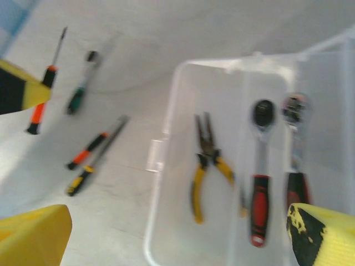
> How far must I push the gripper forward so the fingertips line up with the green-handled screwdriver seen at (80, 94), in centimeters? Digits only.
36.9
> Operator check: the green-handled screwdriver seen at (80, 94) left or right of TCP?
left
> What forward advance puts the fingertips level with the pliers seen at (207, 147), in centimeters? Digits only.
21.4
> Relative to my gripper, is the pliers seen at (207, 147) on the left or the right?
right
